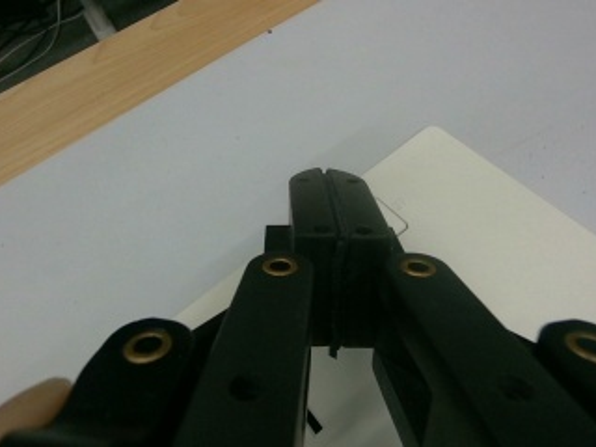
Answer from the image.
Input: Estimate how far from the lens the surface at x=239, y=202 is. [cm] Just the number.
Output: 15.9
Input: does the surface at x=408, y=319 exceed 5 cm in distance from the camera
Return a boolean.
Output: true
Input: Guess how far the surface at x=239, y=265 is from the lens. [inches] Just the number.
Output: 5.7
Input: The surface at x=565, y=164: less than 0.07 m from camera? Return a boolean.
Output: false
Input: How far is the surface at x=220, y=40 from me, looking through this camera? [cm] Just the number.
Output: 24.8
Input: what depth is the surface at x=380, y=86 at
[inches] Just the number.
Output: 7.2
